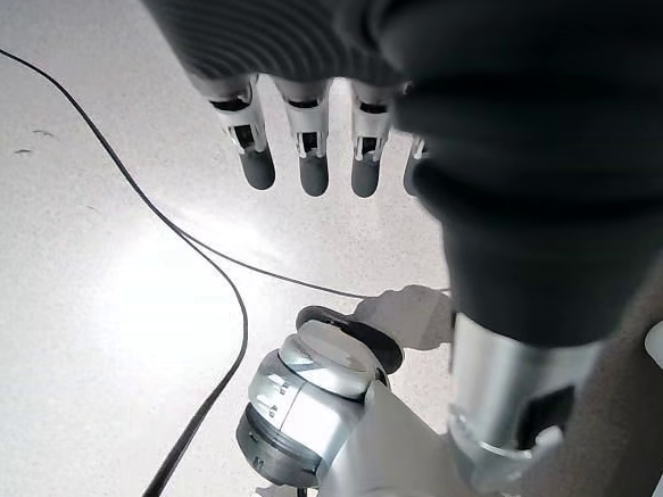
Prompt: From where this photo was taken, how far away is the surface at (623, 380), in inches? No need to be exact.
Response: 23 in

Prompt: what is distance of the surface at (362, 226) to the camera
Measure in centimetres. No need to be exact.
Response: 63 cm

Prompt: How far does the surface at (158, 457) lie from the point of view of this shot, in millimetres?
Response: 599 mm

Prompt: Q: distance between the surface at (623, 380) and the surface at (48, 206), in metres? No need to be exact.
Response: 1.08 m

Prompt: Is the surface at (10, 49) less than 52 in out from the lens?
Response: yes

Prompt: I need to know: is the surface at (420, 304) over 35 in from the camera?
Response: no

